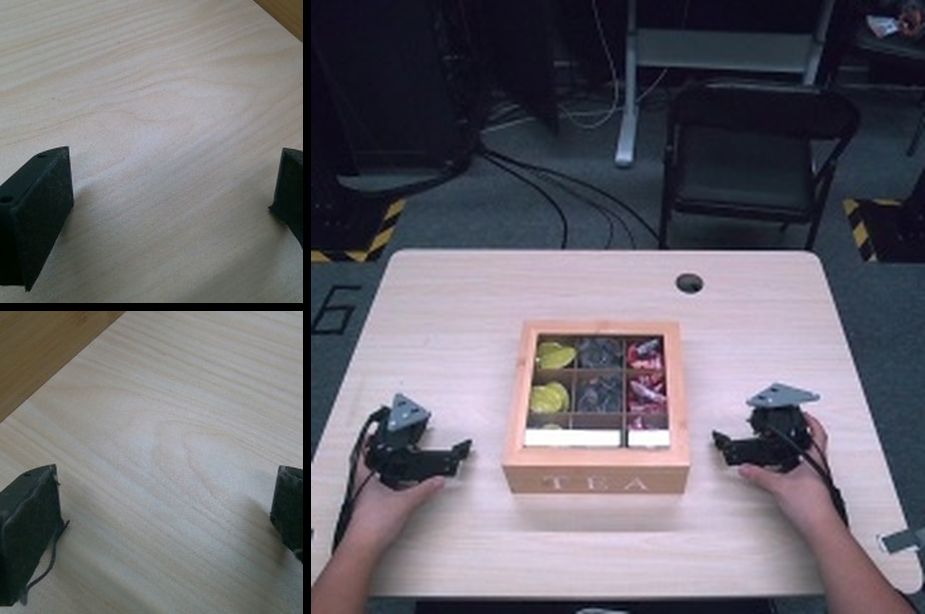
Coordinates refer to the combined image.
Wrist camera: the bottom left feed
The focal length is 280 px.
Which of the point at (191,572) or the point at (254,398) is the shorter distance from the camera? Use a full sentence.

Of the point at (254,398) and the point at (191,572), the one nearer the lens is the point at (191,572).

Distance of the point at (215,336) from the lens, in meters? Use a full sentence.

The camera is separated from the point at (215,336) by 0.156 meters.

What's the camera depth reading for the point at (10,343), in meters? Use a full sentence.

Looking through the camera, the point at (10,343) is about 0.108 meters away.

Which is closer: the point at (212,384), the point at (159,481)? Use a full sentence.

Comparing the point at (212,384) and the point at (159,481), the smaller distance from the camera belongs to the point at (159,481).

